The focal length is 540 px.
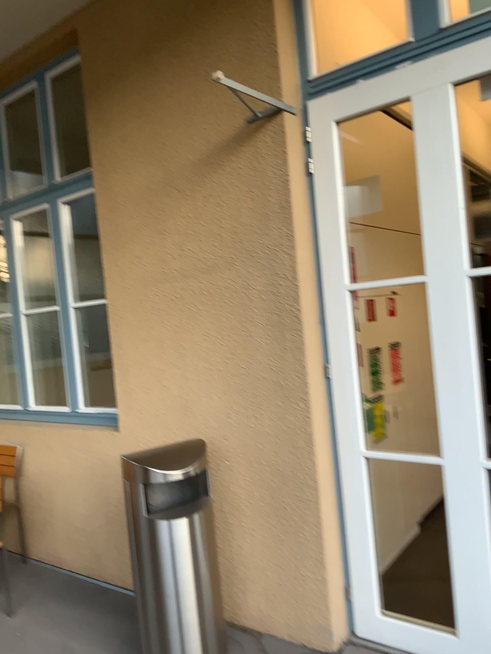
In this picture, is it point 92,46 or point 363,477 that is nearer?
point 363,477

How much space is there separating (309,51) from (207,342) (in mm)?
1537

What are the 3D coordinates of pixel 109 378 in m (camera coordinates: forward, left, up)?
(3.56, 0.88, -0.38)

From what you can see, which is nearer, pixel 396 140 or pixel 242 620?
pixel 242 620

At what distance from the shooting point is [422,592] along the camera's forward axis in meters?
2.95

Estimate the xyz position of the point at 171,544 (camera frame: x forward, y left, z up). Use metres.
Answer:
(2.35, 0.32, -0.97)

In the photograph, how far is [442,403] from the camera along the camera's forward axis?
2.32 m

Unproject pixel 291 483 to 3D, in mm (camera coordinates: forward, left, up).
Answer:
(2613, -227, -784)

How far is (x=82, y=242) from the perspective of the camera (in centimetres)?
385

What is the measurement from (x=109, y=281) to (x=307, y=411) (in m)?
1.50

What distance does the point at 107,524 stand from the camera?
3455mm

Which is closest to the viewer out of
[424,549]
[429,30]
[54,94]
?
[429,30]

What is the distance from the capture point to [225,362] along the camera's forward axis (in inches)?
111

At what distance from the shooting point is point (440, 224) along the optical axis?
7.32ft

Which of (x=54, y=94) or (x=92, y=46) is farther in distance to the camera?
(x=54, y=94)

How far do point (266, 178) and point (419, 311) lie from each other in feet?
7.03

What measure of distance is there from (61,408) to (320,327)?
2.27 metres

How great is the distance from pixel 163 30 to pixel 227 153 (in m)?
0.82

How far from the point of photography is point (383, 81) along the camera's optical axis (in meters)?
2.36

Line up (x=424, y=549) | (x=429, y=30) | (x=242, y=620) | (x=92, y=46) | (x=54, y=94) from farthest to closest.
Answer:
(x=54, y=94)
(x=424, y=549)
(x=92, y=46)
(x=242, y=620)
(x=429, y=30)

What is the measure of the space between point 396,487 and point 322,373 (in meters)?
1.51

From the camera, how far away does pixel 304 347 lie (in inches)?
99.9

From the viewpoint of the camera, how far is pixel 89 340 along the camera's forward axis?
376 centimetres
